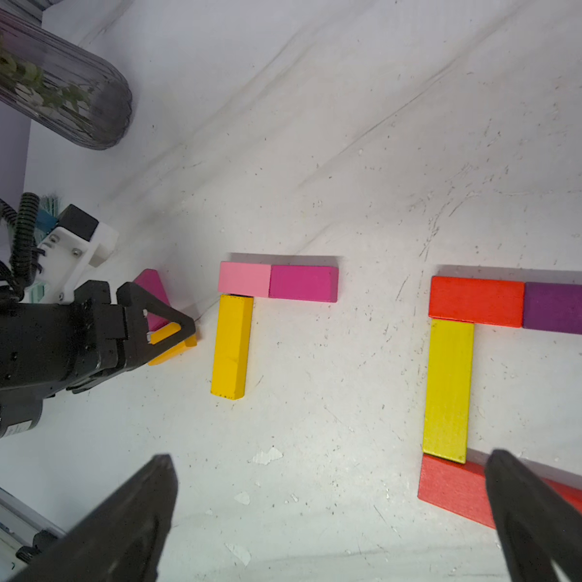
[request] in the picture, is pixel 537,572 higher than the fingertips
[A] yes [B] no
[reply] [B]
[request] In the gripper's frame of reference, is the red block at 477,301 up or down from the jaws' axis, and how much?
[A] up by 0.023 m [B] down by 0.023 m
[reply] [B]
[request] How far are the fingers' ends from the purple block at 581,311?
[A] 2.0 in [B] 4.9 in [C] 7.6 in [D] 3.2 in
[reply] [C]
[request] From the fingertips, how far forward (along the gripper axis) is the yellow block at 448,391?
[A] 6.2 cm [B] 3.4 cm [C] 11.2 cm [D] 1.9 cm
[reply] [C]
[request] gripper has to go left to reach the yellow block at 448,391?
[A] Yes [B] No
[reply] [B]
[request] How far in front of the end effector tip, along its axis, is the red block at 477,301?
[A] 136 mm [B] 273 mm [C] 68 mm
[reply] [A]
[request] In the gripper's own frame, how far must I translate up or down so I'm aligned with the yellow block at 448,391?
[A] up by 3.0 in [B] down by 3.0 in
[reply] [B]
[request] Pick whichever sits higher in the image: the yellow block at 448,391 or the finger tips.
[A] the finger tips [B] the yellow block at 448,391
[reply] [B]
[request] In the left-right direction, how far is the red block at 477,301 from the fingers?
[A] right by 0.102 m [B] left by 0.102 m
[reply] [A]
